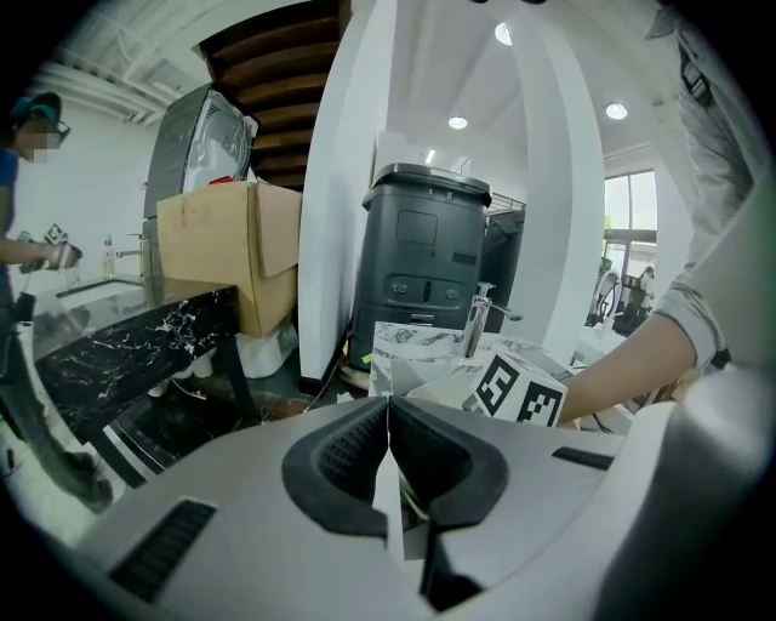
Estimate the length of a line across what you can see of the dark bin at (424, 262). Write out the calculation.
Physical size ≈ 53.5 cm
Opposite edges: (360, 264), (477, 277)
Size in pixels = √((477 - 360)² + (277 - 264)²) = 118 px
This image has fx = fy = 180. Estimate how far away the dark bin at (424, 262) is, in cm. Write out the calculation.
Distance from the camera = focal length × physical size / size in pixels = 180 × 53.5 / 118 = 81.6 cm
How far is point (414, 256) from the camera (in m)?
0.74
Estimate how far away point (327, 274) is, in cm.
74.2
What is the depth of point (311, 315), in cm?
71.0
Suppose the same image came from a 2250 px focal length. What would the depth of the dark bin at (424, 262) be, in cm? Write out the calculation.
Distance from the camera = focal length × physical size / size in pixels = 2250 × 53.5 / 118 = 1020.1 cm
